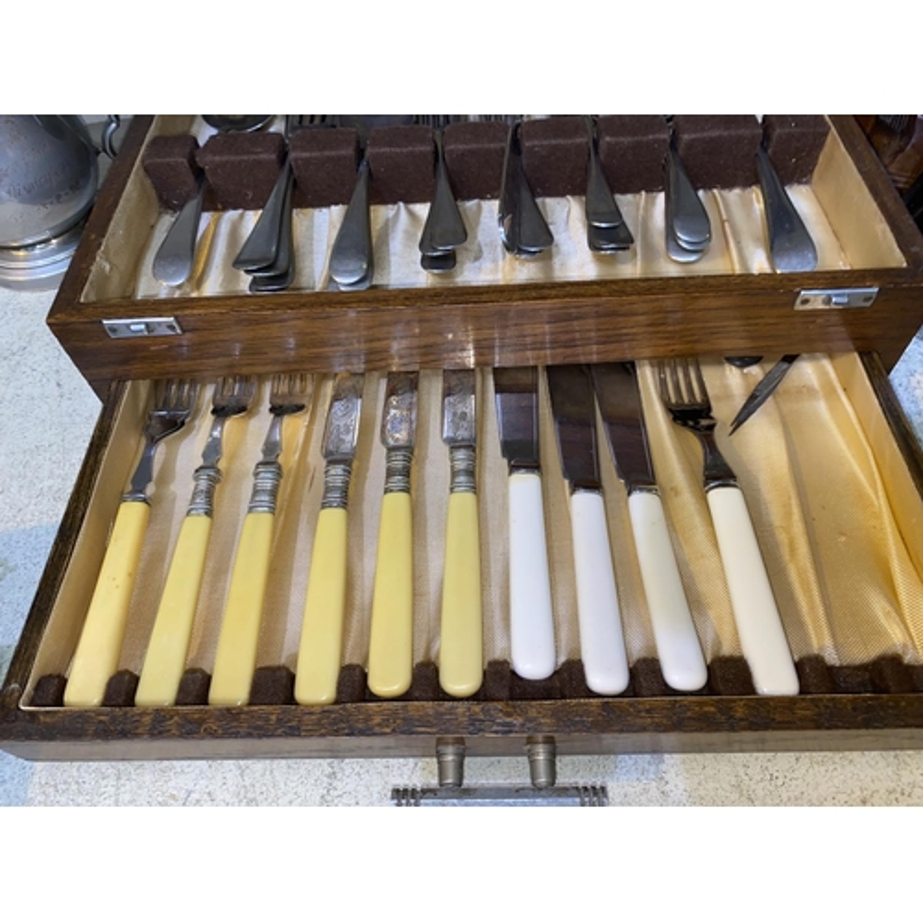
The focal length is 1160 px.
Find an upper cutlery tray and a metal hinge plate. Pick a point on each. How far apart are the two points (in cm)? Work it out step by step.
Upper cutlery tray: pixel (480, 211), depth ≈ 70.6 cm
Metal hinge plate: pixel (835, 298), depth ≈ 58.4 cm
Gap across the image ≈ 19.0 cm
Depth gap = 70.6 - 58.4 = 12.2 cm
Distance = √(gap across the image² + depth gap²) = √(19.0² + 12.2²) = 22.6 cm
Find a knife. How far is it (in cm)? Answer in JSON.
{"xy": [650, 528], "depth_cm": 56.6}
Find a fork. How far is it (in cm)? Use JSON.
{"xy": [731, 536], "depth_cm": 55.9}
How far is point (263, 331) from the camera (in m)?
0.601
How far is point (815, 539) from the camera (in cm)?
58.3
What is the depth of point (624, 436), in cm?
61.2
